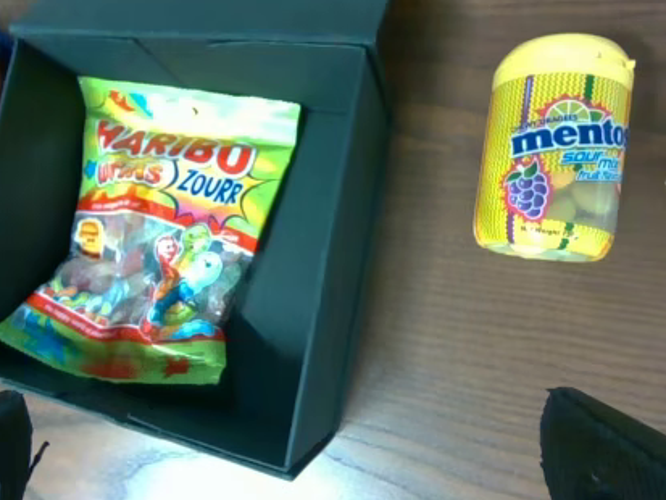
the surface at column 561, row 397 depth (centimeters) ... 9
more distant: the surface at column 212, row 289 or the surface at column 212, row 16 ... surface at column 212, row 289
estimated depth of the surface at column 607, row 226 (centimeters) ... 22
